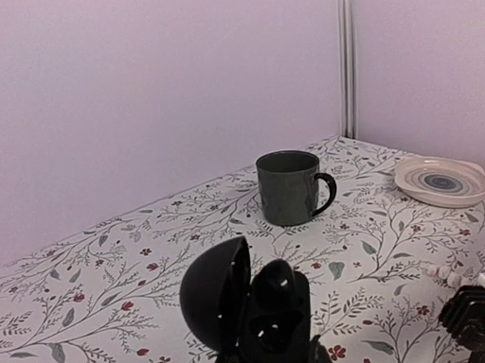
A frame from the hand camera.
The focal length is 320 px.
**Question:** Can I get the width of the mug located at (292, 183)? A rough figure will do.
**Answer:** 0.11 metres

**Question:** How far off is the mug located at (292, 183) from whoever took this picture? A rough figure will do.
**Answer:** 0.42 metres

